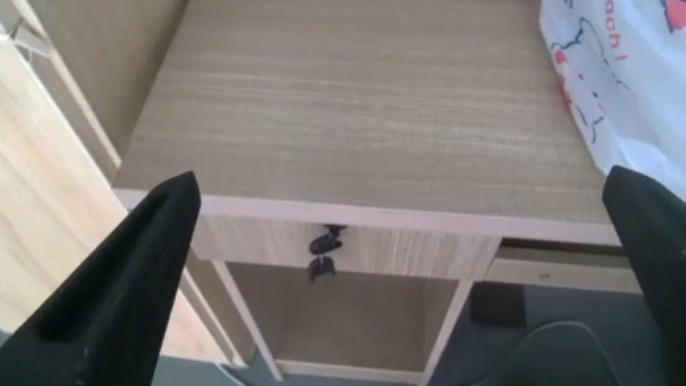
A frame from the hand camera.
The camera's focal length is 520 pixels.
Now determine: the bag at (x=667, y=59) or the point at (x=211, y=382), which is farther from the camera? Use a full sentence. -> Of the bag at (x=667, y=59) and the point at (x=211, y=382), the one sitting further away is the point at (x=211, y=382).
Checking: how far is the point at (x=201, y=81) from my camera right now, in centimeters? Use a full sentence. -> The point at (x=201, y=81) is at a depth of 44.7 centimeters.
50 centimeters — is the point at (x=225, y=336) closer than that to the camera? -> no
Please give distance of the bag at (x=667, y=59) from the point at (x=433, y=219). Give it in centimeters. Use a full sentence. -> The distance of the bag at (x=667, y=59) from the point at (x=433, y=219) is about 17.9 centimeters.
